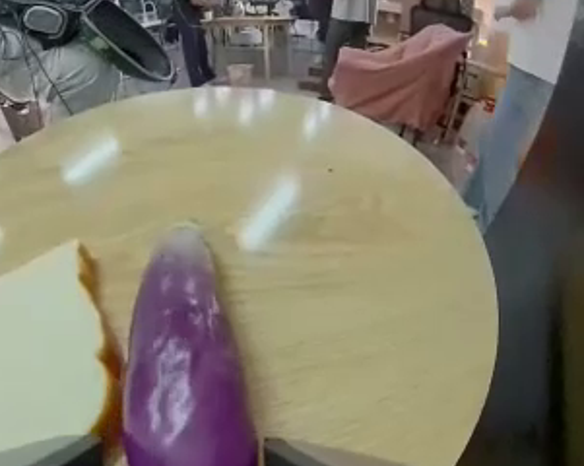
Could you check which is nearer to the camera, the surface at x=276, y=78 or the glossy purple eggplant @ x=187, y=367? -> the glossy purple eggplant @ x=187, y=367
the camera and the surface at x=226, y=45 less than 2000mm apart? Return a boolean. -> false
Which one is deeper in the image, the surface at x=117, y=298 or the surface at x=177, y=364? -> the surface at x=117, y=298
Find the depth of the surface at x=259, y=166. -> 273mm
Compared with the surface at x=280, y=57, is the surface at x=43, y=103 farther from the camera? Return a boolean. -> false
